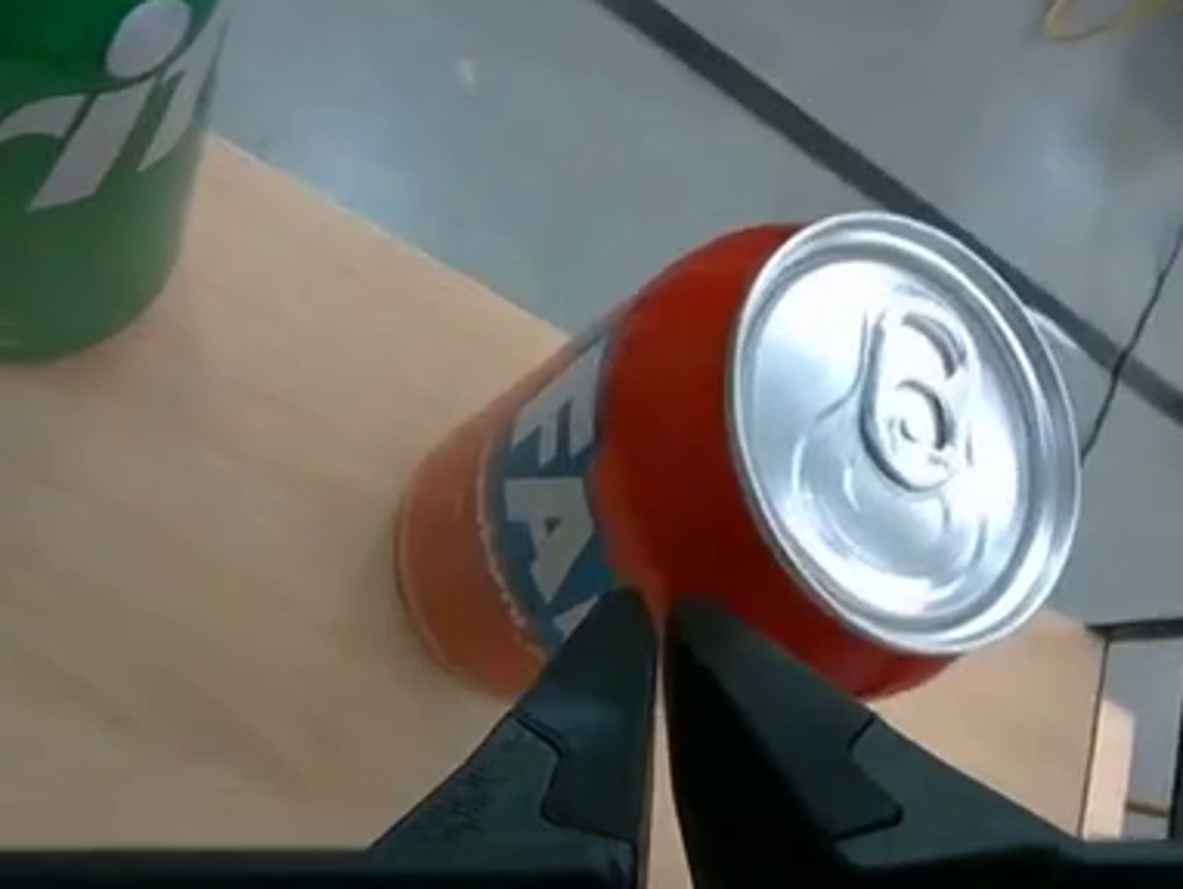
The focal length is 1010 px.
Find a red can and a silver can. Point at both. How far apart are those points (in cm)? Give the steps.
Red can: at (785, 450), depth ≈ 11.5 cm
Silver can: at (893, 391), depth ≈ 12.3 cm
Offset in the image plane ≈ 1.7 cm
Depth offset = 12.3 - 11.5 = 0.8 cm
Straight-line distance = √(offset in the image plane² + depth offset²) = √(1.7² + 0.8²) = 1.9 cm
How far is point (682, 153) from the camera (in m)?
1.55
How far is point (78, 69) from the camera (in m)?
0.11
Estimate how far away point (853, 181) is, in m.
1.70
